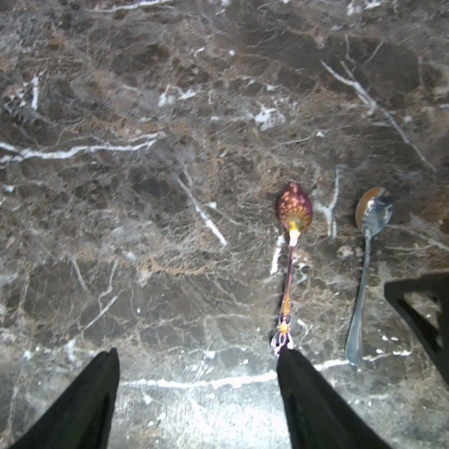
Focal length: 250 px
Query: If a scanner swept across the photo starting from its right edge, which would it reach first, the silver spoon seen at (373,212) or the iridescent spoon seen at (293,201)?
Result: the silver spoon
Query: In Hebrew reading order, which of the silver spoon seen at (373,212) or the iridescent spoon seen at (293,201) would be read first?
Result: the silver spoon
